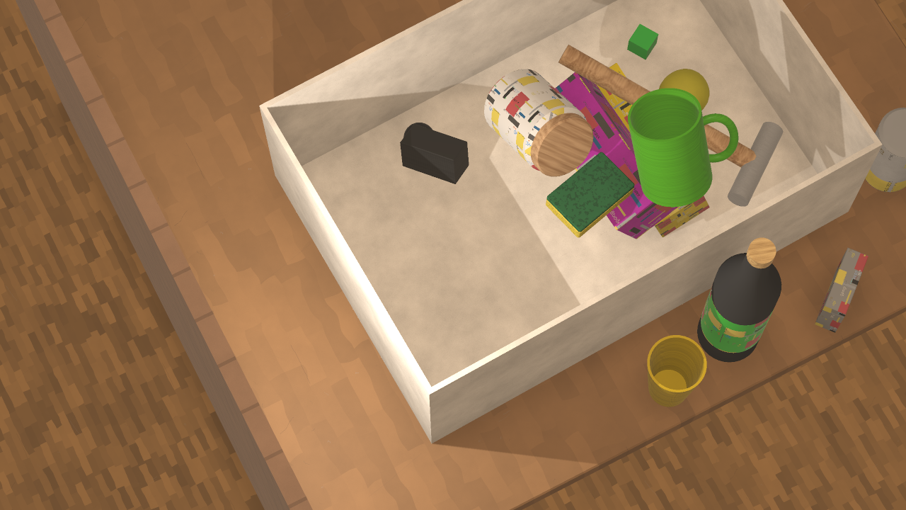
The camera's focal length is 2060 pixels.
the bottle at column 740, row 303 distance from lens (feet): 7.6
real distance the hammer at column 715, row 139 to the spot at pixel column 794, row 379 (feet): 3.5
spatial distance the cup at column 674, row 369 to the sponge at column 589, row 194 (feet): 0.8
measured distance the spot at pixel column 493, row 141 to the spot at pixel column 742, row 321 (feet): 1.4
